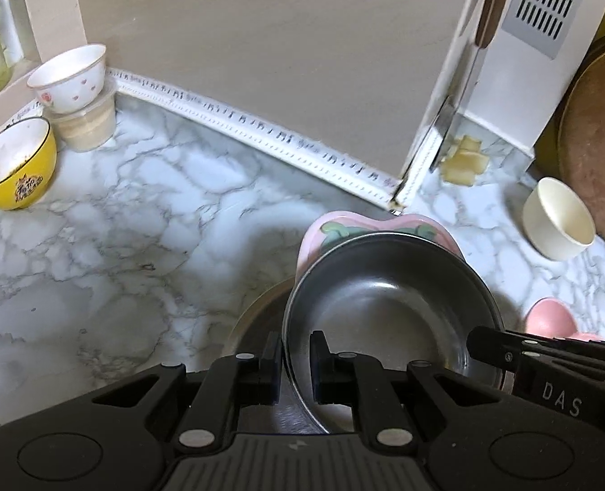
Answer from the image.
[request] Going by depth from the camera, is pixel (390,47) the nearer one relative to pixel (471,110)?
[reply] Yes
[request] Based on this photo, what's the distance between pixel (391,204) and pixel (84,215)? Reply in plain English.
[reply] About 0.33 m apart.
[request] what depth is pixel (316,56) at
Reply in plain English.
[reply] Close to 0.24 m.
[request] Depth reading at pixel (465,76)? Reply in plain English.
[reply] Around 0.31 m.
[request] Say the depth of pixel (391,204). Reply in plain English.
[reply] The camera is 0.30 m from pixel (391,204).
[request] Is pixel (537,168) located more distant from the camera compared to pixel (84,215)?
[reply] Yes
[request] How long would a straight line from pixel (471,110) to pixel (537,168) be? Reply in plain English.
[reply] Close to 0.18 m.
